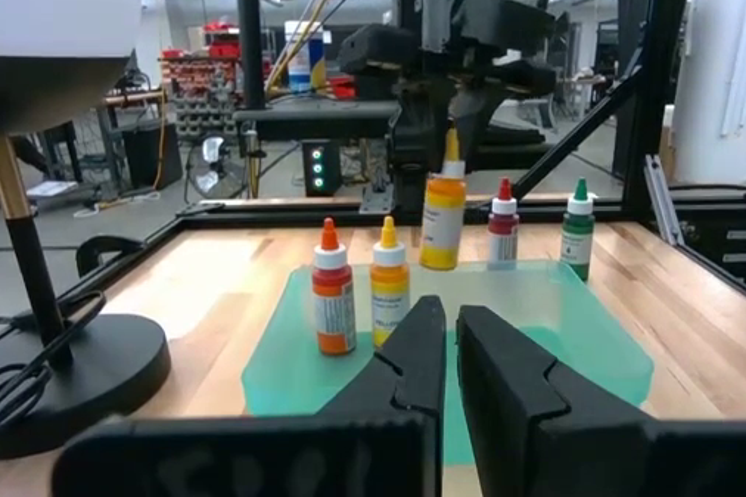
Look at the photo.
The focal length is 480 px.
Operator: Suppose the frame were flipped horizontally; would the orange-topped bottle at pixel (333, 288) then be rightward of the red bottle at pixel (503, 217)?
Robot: yes
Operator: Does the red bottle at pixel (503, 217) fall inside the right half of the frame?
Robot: yes
